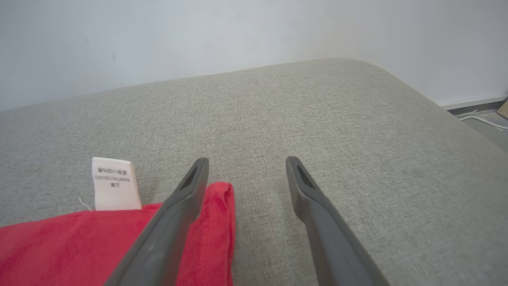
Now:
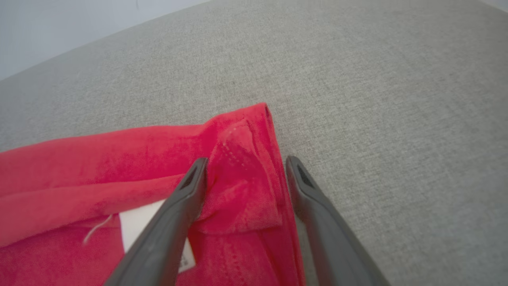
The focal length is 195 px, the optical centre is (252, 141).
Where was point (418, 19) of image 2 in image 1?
[441, 191]
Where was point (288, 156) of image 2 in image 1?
moved
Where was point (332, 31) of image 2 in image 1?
[345, 204]
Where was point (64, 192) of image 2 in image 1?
out of view
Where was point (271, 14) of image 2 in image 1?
[265, 144]
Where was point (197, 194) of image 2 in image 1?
on the gripper
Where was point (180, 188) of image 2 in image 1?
on the gripper
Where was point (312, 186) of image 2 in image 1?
on the gripper
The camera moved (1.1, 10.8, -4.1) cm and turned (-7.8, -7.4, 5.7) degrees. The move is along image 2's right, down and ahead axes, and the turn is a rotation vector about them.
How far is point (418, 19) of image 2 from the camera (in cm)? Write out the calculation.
In image 1: (441, 191)
Lens distortion: too large to triangulate
Estimated depth ≈ 15.8 cm
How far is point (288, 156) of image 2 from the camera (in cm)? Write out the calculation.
In image 1: it moved, so can't triangulate
Estimated depth ≈ 9.7 cm
